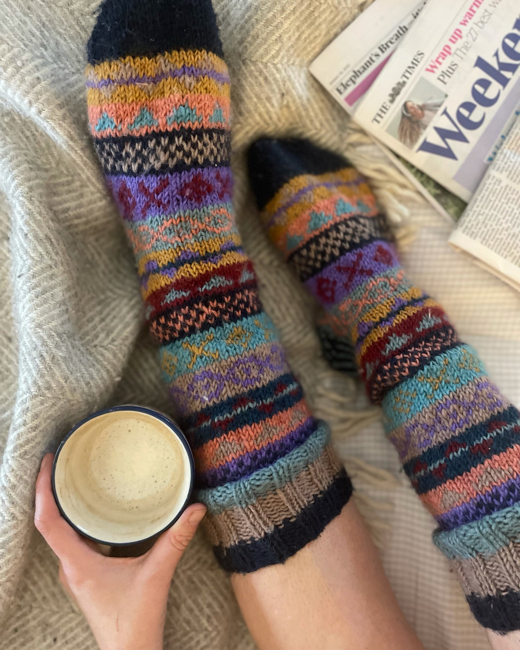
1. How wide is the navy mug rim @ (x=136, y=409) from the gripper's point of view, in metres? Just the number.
0.087
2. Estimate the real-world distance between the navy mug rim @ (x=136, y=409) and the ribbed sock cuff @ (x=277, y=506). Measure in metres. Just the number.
0.104
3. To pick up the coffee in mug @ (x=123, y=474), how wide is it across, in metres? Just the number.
0.084
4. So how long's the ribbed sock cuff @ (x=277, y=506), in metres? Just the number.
0.093
